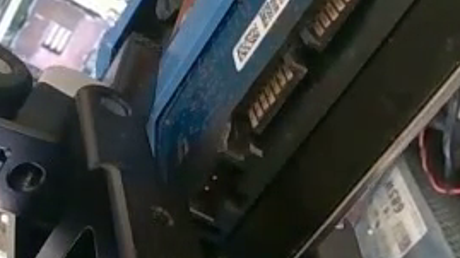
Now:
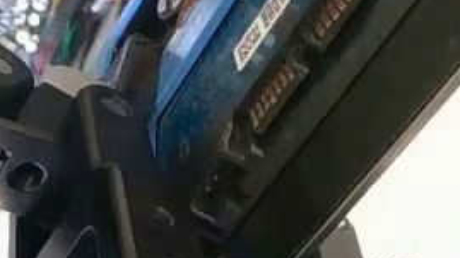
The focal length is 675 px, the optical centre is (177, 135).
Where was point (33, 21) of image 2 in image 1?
hidden
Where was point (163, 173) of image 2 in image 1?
on the gripper
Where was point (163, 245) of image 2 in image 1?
on the gripper
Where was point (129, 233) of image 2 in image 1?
on the gripper
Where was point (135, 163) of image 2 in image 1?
on the gripper
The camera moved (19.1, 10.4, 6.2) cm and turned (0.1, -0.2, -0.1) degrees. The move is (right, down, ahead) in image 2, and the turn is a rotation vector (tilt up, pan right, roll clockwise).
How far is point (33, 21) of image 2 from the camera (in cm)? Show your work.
In image 1: hidden, so can't triangulate
Depth ≈ 44.5 cm
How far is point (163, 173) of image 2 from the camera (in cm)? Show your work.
In image 1: it moves with the camera, so can't triangulate
Depth ≈ 9.8 cm
